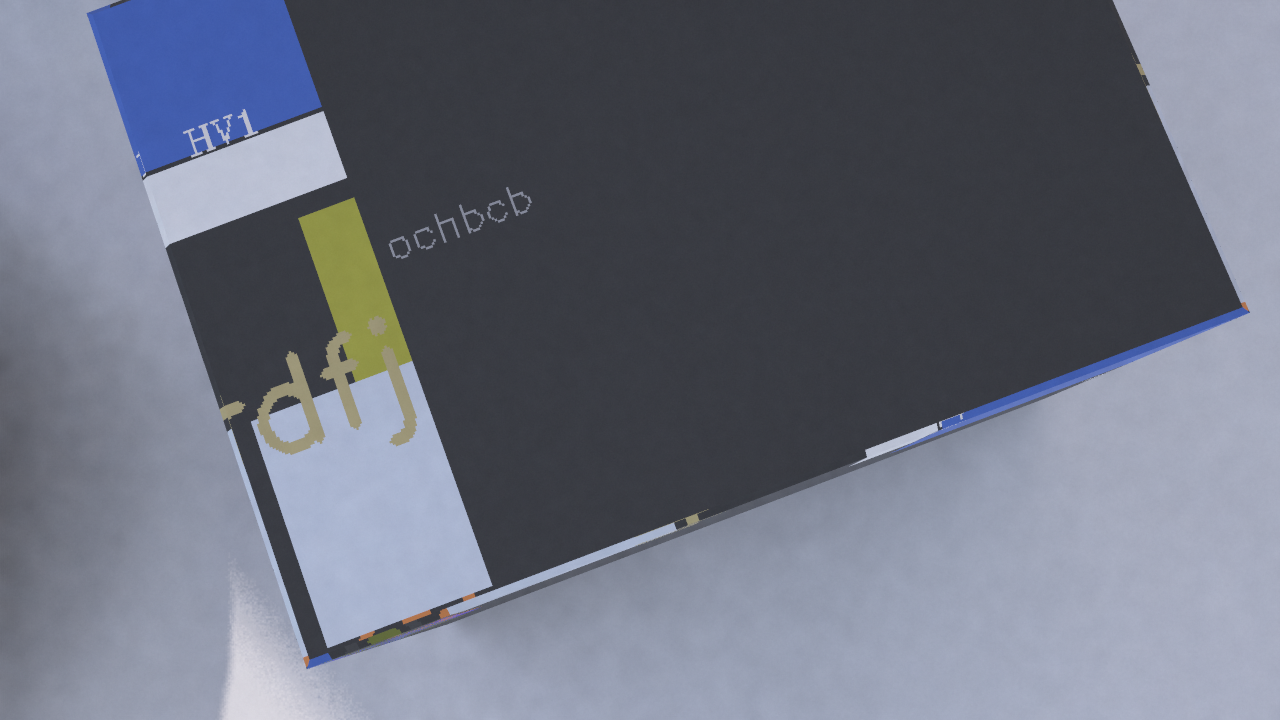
(1) Estimate depth: point [81, 383]. Answer in cm. Reply in plain English.
Solution: Estimated at 25.3 cm.
(2) Could you estimate how far the box near [631, 260] is from the camera (cm)? Reply in plain English.
Solution: That's 15.8 cm.
(3) Work out whether point [491, 13] or point [135, 520] is the more distant one. Reply in plain English.
Solution: Point [135, 520] is deeper.
(4) Tell me the distance from the viewpoint to point [369, 177]. Answer in cm. Reply in plain English.
Solution: About 16.0 cm.
(5) Give me the depth of point [444, 539]. Answer in cm. Reply in plain English.
Solution: I'd estimate 15.4 cm.
(6) Roughly how far is the box near [631, 260] from point [81, 383] in the actual scene (cm)? Reply in plain English.
Solution: Roughly 13.6 cm.
